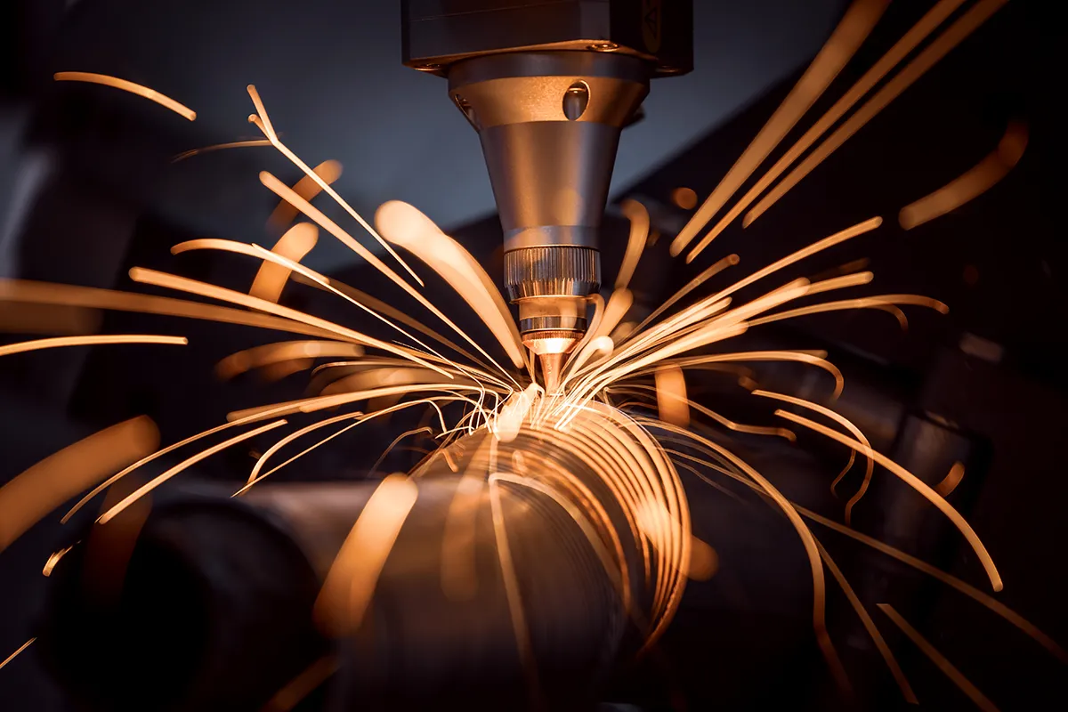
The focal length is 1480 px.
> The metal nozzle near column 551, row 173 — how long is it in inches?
My estimate is 5 inches.
